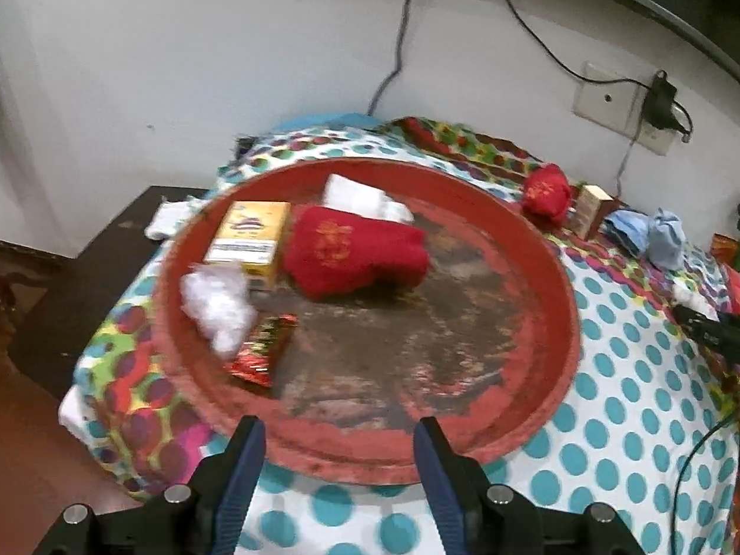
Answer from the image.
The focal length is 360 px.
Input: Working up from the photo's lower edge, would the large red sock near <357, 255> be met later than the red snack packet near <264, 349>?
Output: yes
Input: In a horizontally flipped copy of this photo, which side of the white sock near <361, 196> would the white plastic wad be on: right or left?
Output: right
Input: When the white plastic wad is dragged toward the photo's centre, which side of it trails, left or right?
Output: left
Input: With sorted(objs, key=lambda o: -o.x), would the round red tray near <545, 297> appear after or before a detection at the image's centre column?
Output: before
